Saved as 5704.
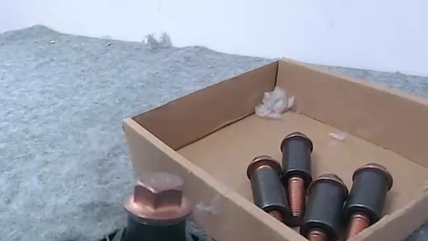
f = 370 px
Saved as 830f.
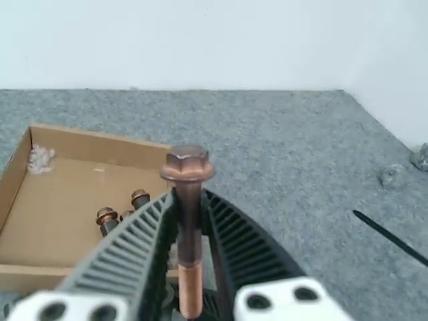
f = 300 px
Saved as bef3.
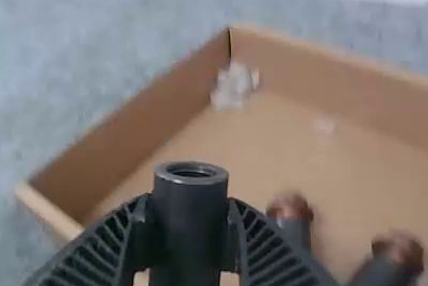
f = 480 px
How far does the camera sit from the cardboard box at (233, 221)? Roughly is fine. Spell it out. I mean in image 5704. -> seventeen centimetres
